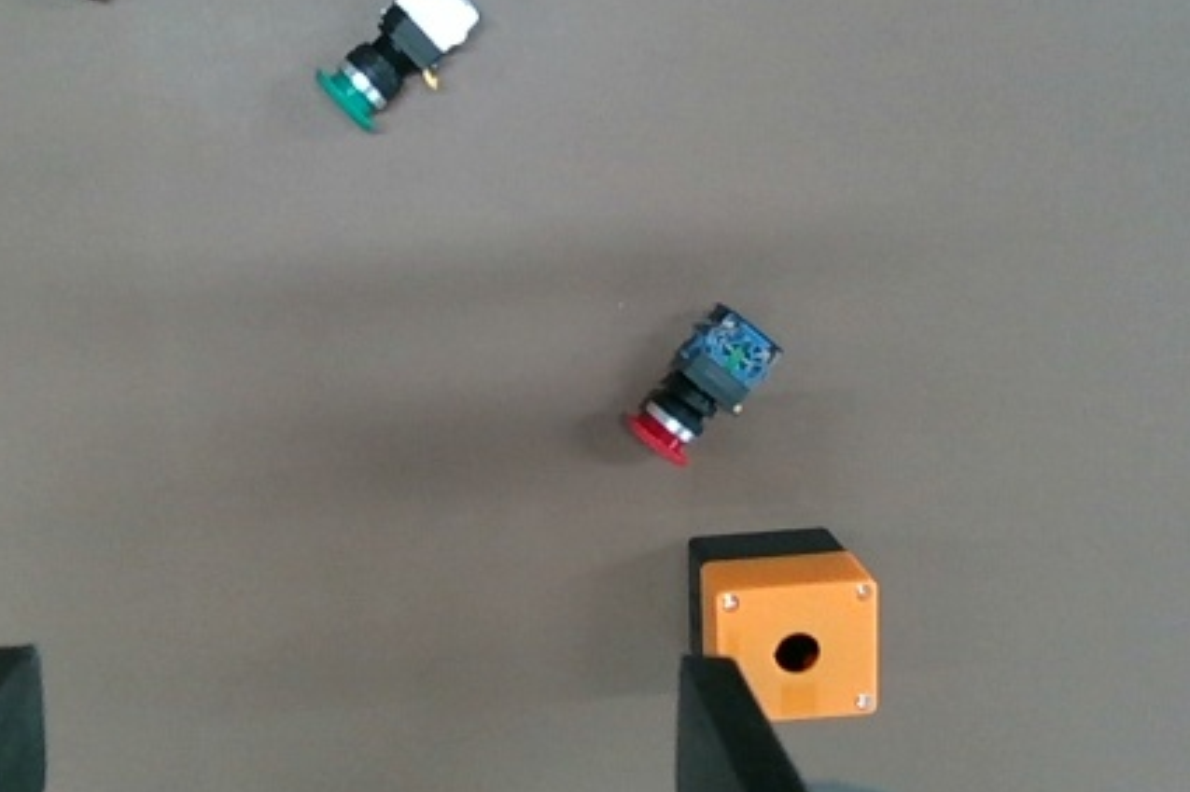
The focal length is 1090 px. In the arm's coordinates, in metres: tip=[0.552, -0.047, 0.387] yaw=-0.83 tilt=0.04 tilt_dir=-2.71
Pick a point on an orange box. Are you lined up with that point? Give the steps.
Orange box: pixel (793, 628)
Spot straight below the gripper: (421, 283)
Gap right in the picture ~ 0.176 m
Gap up in the picture ~ -0.158 m
Picture right, in the arm's axes = (cos(yaw), sin(yaw)) = (cos(-0.83), sin(-0.83)) = (0.675, -0.738)
Picture up, in the arm's axes = (-sin(yaw), cos(yaw)) = (0.738, 0.675)
Move = gap right * picture right + gap up * picture up = 0.176 * (0.675, -0.738) + (-0.158) * (0.738, 0.675) = (0.002, -0.237) m
Target = tip + move = (0.552, -0.047) + (0.002, -0.237) = (0.554, -0.284) m
Length of the move = sqrt(0.002**2 + (-0.237)**2) = 0.237 m
Lined up (within 0.02 m)? 0.237 >= 0.02, so no
